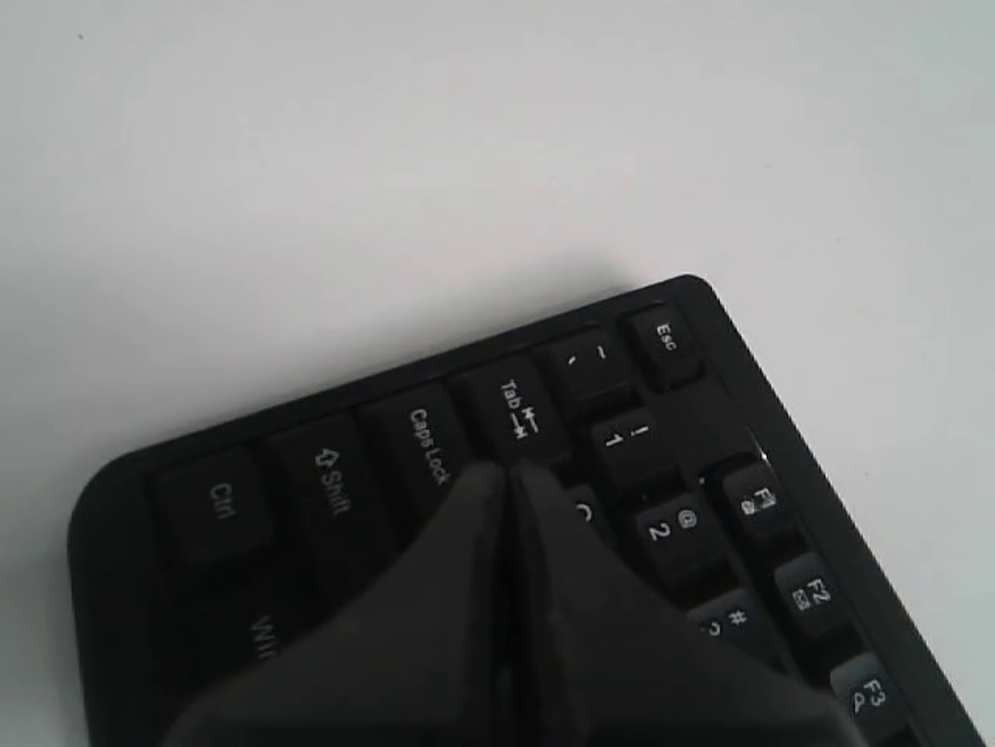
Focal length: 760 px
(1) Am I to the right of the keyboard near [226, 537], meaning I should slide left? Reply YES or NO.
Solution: YES.
